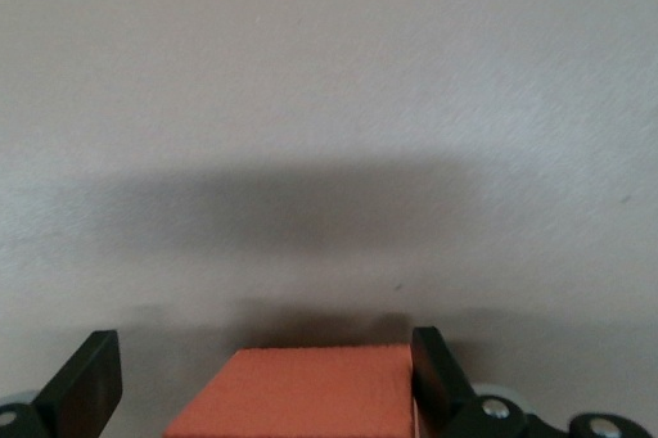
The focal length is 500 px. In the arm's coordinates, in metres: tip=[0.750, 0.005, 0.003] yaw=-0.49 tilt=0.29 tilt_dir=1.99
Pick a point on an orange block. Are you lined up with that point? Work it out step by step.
Orange block: at (297, 401)
Where the gripper would land: (271, 331)
Gap right in the image ≈ 0.018 m
Gap up in the image ≈ -0.006 m
Image right, in the arm's axes = (cos(yaw), sin(yaw)) = (cos(-0.49), sin(-0.49)) = (0.882, -0.471)
Image up, in the arm's axes = (-sin(yaw), cos(yaw)) = (0.471, 0.882)
Move = gap right × image right + gap up × image up = 0.018 × (0.882, -0.471) + (-0.006) × (0.471, 0.882) = (0.013, -0.014) m
Goal = tip + move = (0.750, 0.005) + (0.013, -0.014) = (0.763, -0.009) m
Distance to move = √(0.013² + (-0.014)²) = 0.019 m
Lined up (within 0.02 m)? 0.019 < 0.02, so yes
